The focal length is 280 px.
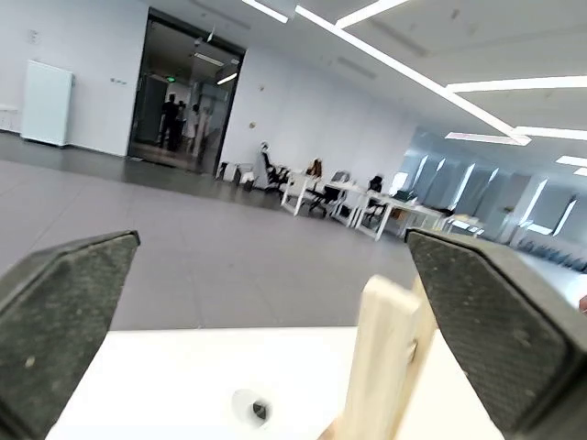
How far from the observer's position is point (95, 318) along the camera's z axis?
0.076 meters

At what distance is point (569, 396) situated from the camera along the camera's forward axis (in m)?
0.046

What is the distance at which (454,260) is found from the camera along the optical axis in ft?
0.236

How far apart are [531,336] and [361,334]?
0.189 meters

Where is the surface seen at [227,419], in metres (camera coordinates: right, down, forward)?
(-0.073, 0.219, 0.324)

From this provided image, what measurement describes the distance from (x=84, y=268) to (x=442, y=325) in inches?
3.80

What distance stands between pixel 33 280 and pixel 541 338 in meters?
0.099

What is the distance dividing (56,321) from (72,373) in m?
0.015

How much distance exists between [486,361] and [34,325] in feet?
0.319

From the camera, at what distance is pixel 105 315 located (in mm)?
80

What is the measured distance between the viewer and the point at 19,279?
56mm

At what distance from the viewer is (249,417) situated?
0.334 m

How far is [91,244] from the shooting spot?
0.073 m

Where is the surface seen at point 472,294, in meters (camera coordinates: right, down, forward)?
(0.043, 0.015, 0.066)

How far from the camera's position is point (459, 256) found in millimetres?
70

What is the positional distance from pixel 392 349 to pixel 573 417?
0.609 ft

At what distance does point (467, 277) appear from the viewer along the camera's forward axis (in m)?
0.068

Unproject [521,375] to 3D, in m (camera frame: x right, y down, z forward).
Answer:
(0.046, 0.029, 0.055)
